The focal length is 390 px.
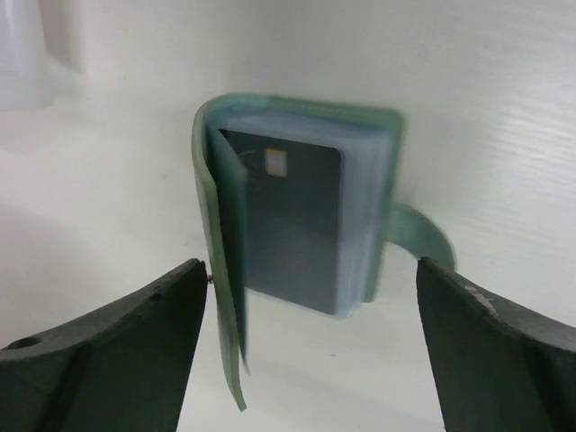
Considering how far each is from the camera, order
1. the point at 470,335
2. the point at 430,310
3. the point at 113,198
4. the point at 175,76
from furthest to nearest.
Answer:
the point at 113,198, the point at 175,76, the point at 430,310, the point at 470,335

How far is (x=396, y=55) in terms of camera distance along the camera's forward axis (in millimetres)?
136

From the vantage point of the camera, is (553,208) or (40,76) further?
(40,76)

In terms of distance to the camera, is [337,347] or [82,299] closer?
[337,347]

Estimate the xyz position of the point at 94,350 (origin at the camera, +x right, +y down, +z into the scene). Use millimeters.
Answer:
(-37, 26, 76)

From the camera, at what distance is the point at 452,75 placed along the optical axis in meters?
0.133

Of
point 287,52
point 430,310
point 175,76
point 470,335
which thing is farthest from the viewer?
point 175,76

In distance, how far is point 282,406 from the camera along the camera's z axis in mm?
295

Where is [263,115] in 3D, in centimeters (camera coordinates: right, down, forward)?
(-0.9, -3.9, 15.4)

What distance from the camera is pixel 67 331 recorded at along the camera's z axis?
8.7cm

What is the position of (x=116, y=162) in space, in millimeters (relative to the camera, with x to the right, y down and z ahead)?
(-89, -28, 209)

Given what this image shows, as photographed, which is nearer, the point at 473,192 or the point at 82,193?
the point at 473,192

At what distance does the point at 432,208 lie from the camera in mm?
164

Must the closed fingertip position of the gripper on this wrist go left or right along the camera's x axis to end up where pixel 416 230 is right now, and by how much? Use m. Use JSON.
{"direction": "right", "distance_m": 0.049}

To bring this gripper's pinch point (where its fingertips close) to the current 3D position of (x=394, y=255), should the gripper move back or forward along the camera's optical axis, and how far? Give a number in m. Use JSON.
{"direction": "forward", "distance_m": 0.035}

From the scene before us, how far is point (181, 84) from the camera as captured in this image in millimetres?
171

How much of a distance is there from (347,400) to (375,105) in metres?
0.205

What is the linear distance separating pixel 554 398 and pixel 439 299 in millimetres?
58

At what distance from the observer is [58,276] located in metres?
0.292

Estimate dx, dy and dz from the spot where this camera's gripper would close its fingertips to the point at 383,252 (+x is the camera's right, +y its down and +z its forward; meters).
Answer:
(0.037, -0.001, 0.036)

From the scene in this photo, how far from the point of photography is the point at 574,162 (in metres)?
0.135

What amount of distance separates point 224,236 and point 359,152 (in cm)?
6.8

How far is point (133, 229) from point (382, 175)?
0.153 metres

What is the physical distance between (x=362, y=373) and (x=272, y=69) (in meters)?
0.188

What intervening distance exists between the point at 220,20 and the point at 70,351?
0.418ft

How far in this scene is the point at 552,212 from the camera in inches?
5.80

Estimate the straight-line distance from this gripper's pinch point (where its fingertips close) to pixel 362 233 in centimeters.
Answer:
2.9
